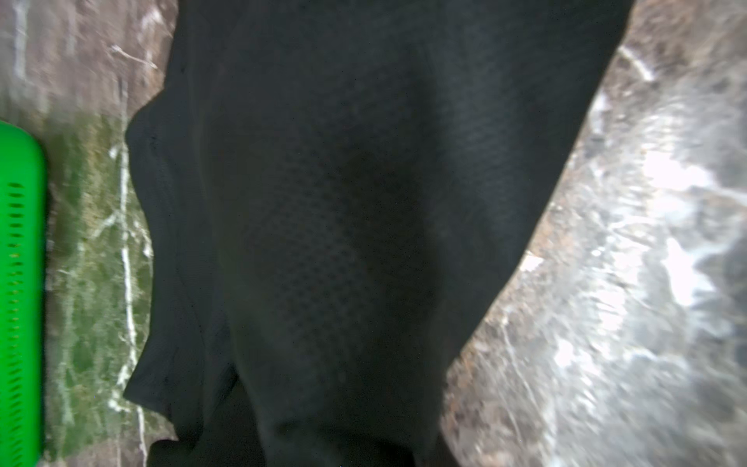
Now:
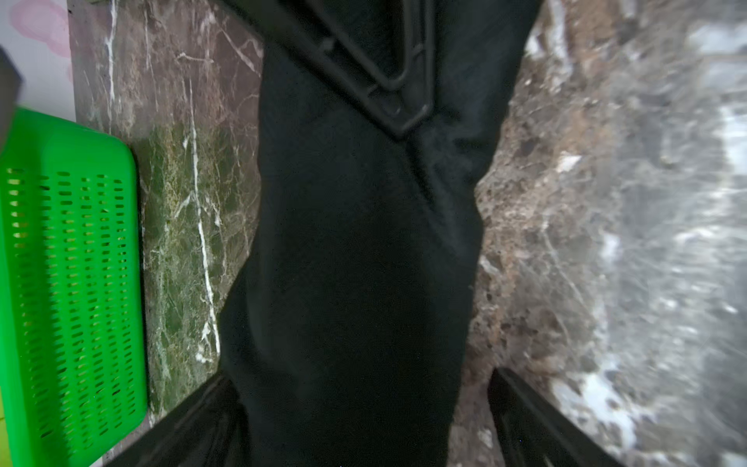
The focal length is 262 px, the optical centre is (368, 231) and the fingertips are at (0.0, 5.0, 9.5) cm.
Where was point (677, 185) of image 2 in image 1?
[628, 305]
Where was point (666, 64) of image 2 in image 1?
[626, 187]
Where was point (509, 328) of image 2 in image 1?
[463, 419]
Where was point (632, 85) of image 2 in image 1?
[594, 200]
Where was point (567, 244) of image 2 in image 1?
[524, 343]
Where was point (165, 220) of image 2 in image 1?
[81, 237]
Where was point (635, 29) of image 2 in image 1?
[601, 146]
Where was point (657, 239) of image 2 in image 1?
[607, 352]
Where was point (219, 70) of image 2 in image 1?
[162, 79]
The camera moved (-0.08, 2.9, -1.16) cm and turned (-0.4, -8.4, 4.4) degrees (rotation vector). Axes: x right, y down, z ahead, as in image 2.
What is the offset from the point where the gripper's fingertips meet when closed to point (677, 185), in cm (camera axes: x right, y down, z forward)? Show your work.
Match in image 1: (628, 305)
Lens distortion: small
Corrected for the turn = (628, 305) rotated by (0.4, 8.4, -4.4) degrees = (724, 291)
Parallax in y = 291 − 185 = 106 px
Pixels from centre = 291 − 231 = 60 px
Depth = (focal length × move down − pixels from centre × move ahead) / parallax = (262 × 2.9 − 60 × (-1.16)) / 106 = (759.8 − (-69.6)) / 106 = 829.4 / 106 = 7.8 cm
Right of the camera = (x − centre x) × depth / focal length = (677 − 368) × 7.8 / 262 = 9.2 cm
Down from the camera = (y − centre y) × depth / focal length = (185 − 231) × 7.8 / 262 = -1.4 cm
Offset = (right, down, depth) − fingertips = (9.2, -1.4, 7.8) − (0.0, 5.0, 9.5) = (9.2, -6.4, -1.7) cm
Between the fingers? no
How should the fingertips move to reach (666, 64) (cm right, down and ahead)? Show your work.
Match in image 1: (626, 187)
Lens distortion: small, but non-square pixels can throw off triangulation
Depth ≈ 8.3 cm
Right of the camera ≈ 9.5 cm
Down from the camera ≈ -5.0 cm
Offset = (right, down, depth) − fingertips = (9.5, -5.0, 8.3) − (0.0, 5.0, 9.5) = (9.5, -10.0, -1.2) cm
Between the fingers? no
